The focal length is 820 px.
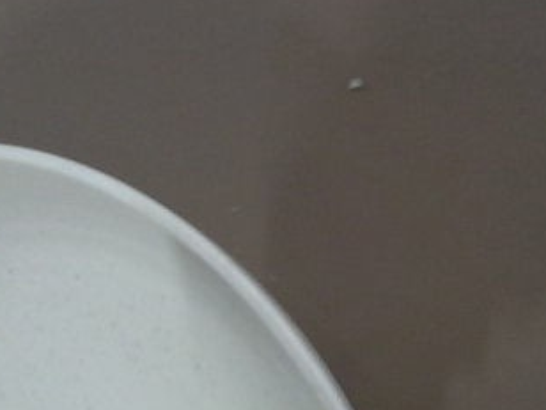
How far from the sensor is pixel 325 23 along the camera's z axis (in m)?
0.23

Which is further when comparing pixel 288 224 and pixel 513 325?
pixel 288 224

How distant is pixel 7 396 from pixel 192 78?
0.11 metres

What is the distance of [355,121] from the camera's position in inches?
9.20

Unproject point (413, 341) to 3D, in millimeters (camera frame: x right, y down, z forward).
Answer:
(41, 39, 233)

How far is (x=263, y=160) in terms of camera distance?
0.820 ft

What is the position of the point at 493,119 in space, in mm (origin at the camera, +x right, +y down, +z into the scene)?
(59, -23, 214)

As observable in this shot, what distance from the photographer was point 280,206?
0.817 ft

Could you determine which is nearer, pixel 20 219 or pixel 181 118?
pixel 20 219

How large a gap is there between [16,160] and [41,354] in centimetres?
4.6

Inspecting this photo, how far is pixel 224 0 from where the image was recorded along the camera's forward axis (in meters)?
0.25

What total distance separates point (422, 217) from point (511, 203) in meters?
0.03

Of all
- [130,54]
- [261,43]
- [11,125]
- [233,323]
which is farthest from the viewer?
[11,125]

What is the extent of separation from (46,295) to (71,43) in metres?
0.12

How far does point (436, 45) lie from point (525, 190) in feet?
0.15

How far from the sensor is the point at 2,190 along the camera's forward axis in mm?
189

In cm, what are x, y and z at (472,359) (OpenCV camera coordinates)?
(5.6, 4.3, 22.5)

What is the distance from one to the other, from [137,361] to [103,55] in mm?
123

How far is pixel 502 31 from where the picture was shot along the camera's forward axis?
0.689 ft

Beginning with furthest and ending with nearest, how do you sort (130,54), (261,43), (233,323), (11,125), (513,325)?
(11,125), (130,54), (261,43), (513,325), (233,323)

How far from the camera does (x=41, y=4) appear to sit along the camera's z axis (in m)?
0.28

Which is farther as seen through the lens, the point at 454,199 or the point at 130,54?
the point at 130,54

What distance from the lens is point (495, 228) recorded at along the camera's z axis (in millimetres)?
218
